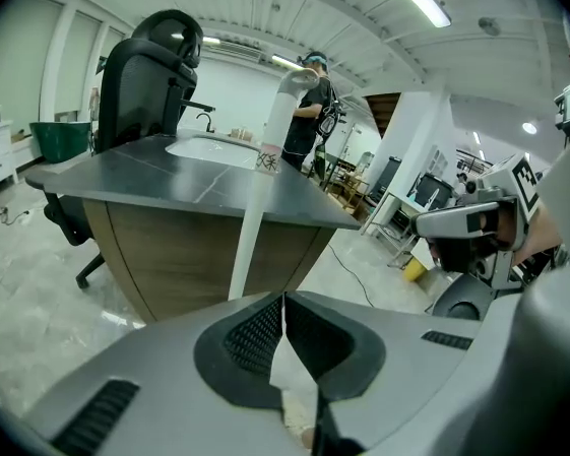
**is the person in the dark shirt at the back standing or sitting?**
they're standing.

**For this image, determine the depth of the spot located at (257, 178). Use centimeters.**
14.1 cm

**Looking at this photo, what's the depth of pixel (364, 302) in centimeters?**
109.8 cm

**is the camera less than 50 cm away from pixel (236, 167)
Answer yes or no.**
yes

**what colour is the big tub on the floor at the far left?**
it's dark green.

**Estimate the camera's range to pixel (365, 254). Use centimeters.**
174.5 cm

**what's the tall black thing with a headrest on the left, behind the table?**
it's an office chair.

